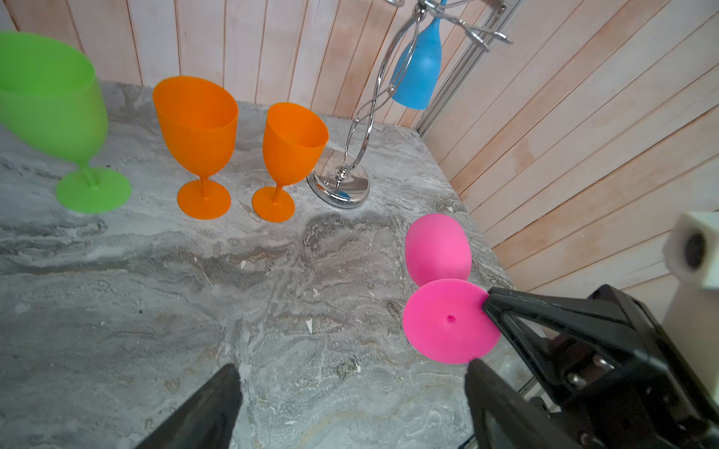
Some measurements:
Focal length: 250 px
1. Tell me if the green goblet @ (53,113) is on the left or right side of the fingertips as seen in the image.
Left
2. For horizontal centring in the photo, must the orange goblet @ (196,106) travel left or right?
Right
3. With a forward move of 20cm, do the fingertips end up beyond where they'd be level with the orange goblet @ (196,106)?
No
